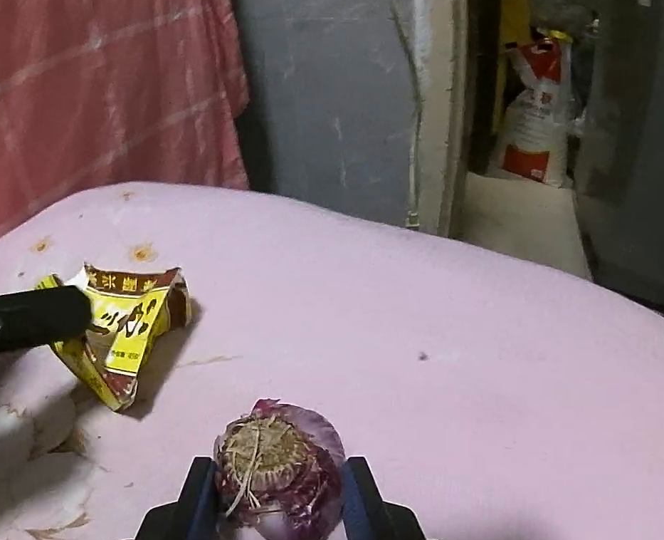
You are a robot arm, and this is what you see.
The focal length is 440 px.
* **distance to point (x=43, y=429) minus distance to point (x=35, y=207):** -16.8 centimetres
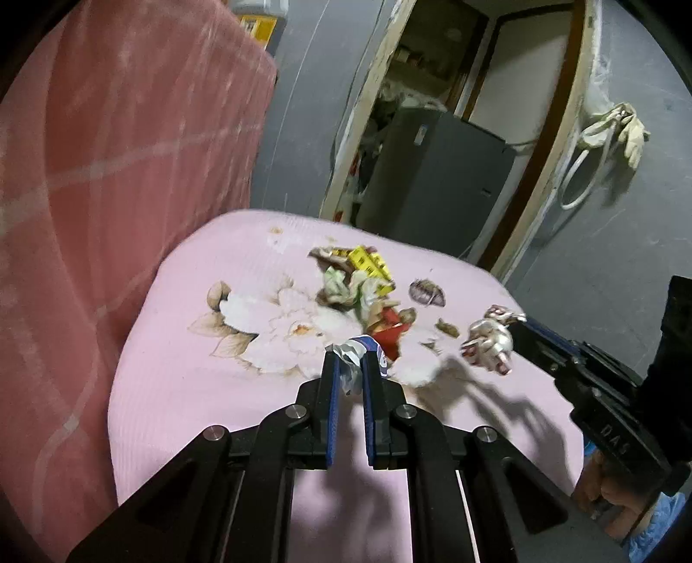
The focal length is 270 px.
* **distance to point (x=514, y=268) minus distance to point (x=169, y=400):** 79.7 centimetres
